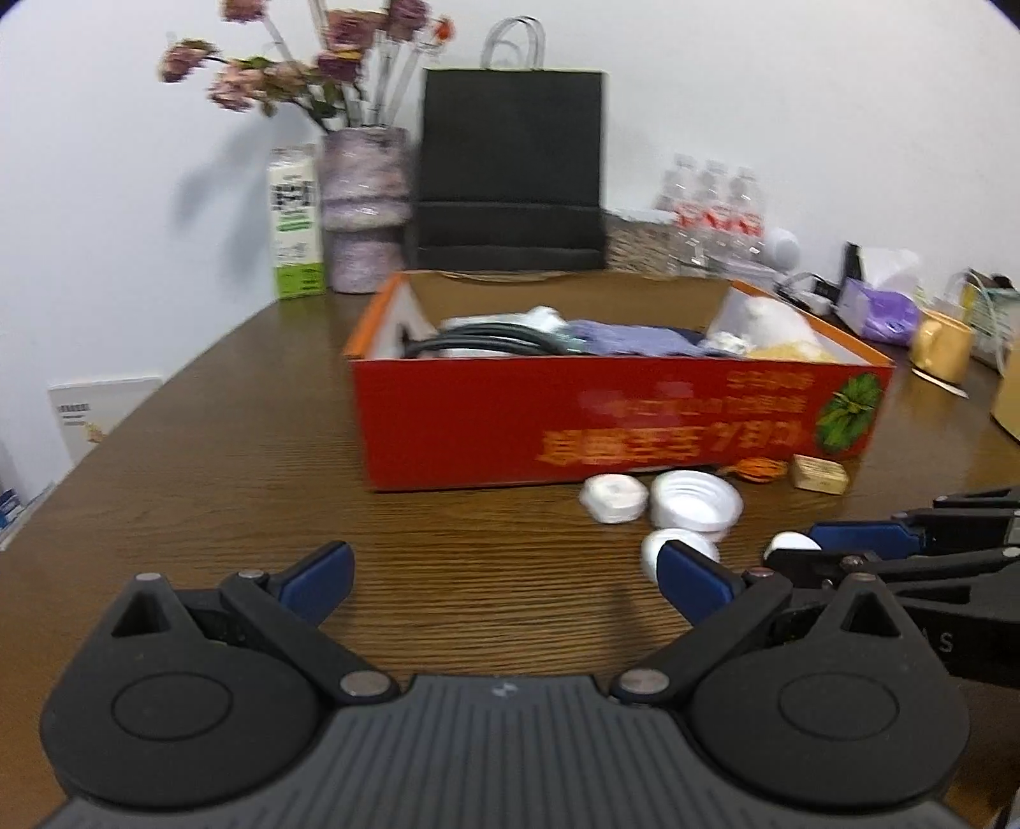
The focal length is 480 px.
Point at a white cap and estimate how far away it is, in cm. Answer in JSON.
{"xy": [614, 499], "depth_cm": 21.8}
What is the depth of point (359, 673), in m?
0.06
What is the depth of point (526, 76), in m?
0.51
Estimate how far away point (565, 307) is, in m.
0.42
